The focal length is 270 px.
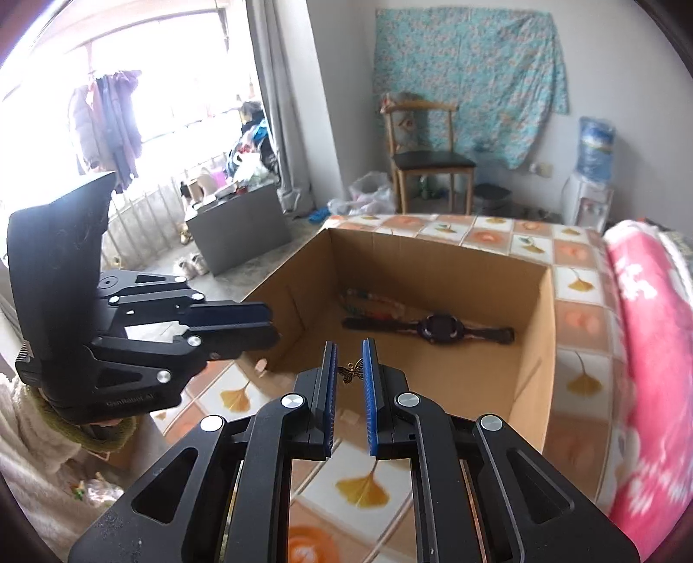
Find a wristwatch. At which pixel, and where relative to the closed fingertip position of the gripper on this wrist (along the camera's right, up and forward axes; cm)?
(437,327), offset (10.7, -1.9, 20.2)

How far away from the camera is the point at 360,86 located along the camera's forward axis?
4.981 feet

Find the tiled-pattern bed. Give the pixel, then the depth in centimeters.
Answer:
(580,312), 29.3 centimeters

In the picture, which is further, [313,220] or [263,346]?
[313,220]

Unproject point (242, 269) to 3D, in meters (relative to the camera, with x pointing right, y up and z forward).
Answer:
(-0.680, 0.094, 1.519)

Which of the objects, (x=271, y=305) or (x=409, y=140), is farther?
(x=409, y=140)

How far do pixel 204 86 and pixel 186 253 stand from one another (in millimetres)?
1677

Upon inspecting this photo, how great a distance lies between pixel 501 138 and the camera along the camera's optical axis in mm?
1396

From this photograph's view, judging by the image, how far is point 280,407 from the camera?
7.6cm

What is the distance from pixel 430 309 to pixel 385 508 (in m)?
0.270

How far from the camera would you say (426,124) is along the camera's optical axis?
1.633 metres

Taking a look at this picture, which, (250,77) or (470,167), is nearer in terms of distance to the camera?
(470,167)

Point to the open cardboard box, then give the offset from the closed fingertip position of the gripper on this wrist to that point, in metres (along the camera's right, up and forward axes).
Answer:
[537, 346], offset (0.179, -0.024, 0.083)

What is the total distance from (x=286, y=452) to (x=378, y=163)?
2.126 m

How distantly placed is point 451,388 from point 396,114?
1768mm

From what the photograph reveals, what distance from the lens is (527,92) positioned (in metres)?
1.080

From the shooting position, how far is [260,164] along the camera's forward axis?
1.470 metres

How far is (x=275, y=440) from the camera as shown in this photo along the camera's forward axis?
6.2cm

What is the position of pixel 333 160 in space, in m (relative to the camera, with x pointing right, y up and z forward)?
(-0.137, 0.814, 1.604)

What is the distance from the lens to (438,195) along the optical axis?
1831mm

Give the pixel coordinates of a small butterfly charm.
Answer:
[351, 371]
